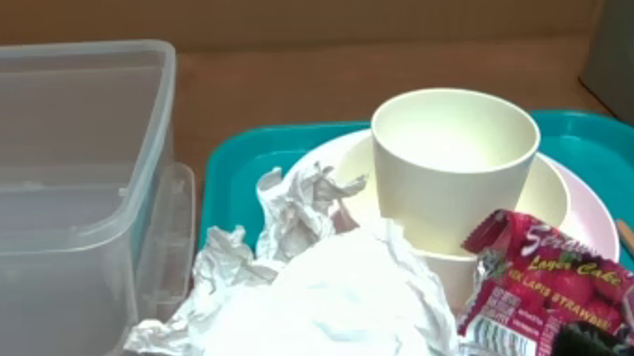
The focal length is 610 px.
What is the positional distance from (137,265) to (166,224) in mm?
118

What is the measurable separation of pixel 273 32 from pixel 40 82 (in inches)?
11.36

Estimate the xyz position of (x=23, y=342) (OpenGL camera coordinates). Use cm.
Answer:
(-12.8, -7.1, -25.8)

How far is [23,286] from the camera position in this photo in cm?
23.0

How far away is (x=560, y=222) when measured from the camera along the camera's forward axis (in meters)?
0.304

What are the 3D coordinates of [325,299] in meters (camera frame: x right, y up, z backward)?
(0.003, -0.052, -0.270)

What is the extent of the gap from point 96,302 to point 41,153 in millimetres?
195

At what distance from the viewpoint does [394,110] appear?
0.991 feet

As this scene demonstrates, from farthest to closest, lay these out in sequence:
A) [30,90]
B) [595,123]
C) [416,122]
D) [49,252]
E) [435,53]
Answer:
[435,53], [595,123], [30,90], [416,122], [49,252]

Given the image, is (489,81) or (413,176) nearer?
(413,176)

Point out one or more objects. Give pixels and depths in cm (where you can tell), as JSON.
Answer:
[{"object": "white cup", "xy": [454, 166]}, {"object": "red snack wrapper", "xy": [541, 297], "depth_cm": 27.4}]

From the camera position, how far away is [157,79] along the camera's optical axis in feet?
1.190

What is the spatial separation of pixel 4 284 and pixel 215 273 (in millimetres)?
95

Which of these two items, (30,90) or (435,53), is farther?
(435,53)

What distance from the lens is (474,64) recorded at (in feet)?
1.871

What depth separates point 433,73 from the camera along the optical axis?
1.826ft

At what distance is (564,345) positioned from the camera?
0.098 metres

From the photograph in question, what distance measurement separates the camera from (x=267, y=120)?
0.486 metres
